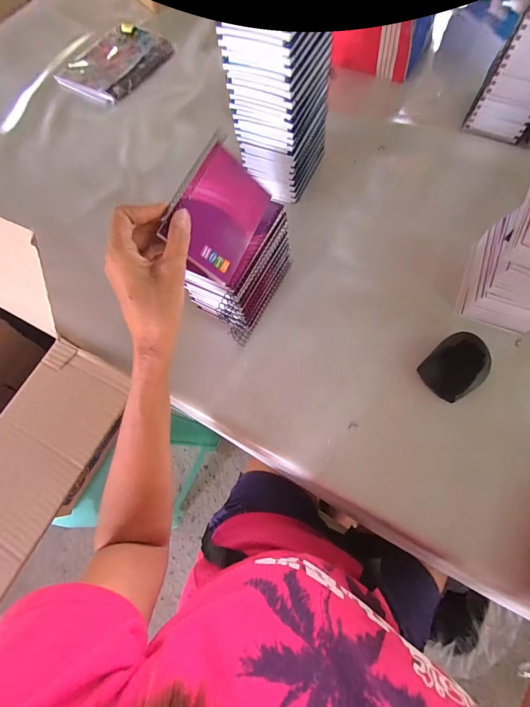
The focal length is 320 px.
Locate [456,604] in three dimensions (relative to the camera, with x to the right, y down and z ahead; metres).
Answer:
(0.412, 0.540, 0.697)

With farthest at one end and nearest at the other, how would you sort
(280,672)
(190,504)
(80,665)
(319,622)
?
(190,504) > (319,622) > (280,672) > (80,665)

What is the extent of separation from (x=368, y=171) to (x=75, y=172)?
1.655 feet

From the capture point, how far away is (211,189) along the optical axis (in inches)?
12.76

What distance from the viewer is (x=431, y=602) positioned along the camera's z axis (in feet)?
1.597

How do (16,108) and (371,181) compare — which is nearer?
(371,181)

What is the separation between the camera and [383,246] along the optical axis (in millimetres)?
495

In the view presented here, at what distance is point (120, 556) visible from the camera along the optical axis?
0.967 feet

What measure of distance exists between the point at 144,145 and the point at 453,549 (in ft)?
2.439

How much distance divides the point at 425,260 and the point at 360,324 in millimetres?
151

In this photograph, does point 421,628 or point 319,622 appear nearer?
point 319,622

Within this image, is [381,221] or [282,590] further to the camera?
[381,221]

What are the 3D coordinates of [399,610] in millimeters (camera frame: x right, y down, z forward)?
(194, 370, 467)

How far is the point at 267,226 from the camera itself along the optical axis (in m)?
0.375

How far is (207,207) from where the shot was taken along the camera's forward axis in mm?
323

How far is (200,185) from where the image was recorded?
317 mm

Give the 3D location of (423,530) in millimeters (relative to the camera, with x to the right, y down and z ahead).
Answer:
(178, 199, 364)

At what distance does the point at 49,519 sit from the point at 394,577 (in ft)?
1.543

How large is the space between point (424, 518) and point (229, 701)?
28.7cm

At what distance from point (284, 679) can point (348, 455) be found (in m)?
0.235

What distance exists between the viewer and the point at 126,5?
0.762 m

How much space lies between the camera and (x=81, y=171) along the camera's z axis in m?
0.563

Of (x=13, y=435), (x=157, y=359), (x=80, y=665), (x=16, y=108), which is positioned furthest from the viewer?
(x=16, y=108)
